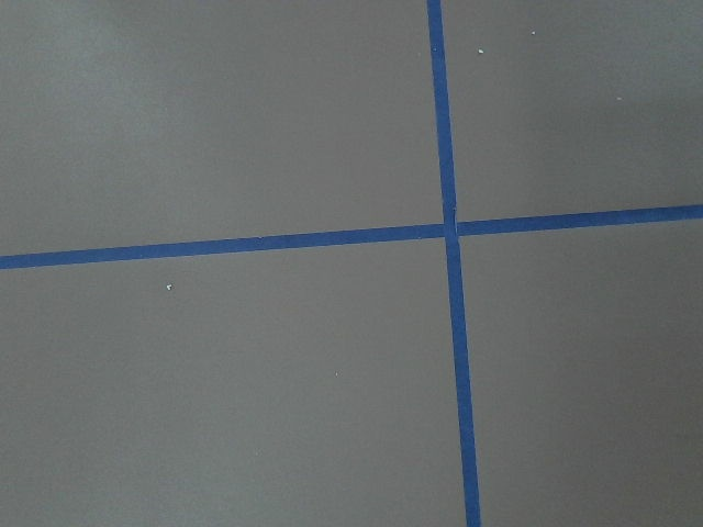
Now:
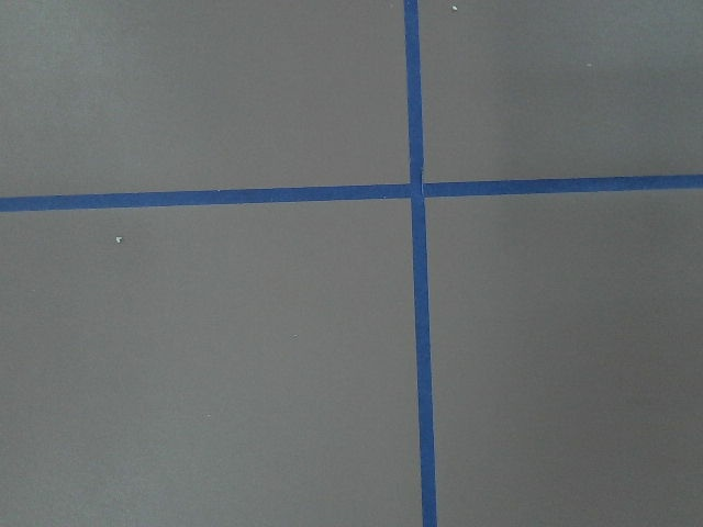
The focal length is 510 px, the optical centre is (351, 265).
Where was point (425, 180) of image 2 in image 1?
[458, 219]
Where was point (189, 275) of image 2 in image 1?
[235, 318]
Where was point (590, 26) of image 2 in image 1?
[617, 61]
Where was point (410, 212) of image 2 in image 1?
[444, 250]
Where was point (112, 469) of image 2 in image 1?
[168, 505]
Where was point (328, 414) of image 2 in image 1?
[372, 451]
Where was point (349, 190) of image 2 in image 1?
[385, 232]
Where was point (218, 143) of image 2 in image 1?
[258, 192]
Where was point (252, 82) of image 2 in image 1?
[288, 134]
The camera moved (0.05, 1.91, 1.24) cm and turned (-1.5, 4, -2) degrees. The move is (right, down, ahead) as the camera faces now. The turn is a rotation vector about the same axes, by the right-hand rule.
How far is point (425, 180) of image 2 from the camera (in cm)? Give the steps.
Same point in image 1: (458, 219)
Lens distortion: small
Corrected for the turn = (458, 219) rotated by (1.5, -4, 2) degrees = (423, 209)
Parallax in y = 209 - 180 = 29 px
Pixels from centre = 209 - 265 = -56 px
Depth = (focal length * move down - pixels from centre * move ahead) / parallax = (510 * 1.91 - (-56) * 1.24) / 29 = (974.1 - (-69.44)) / 29 = 1043.54 / 29 = 36.0 cm
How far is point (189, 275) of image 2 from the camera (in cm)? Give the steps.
Same point in image 1: (235, 318)
Lens distortion: small
Corrected for the turn = (235, 318) rotated by (1.5, -4, 2) degrees = (196, 301)
Parallax in y = 301 - 275 = 26 px
Pixels from centre = 301 - 265 = 36 px
Depth = (focal length * move down - pixels from centre * move ahead) / parallax = (510 * 1.91 - 36 * 1.24) / 26 = (974.1 - 44.64) / 26 = 929.46 / 26 = 35.7 cm
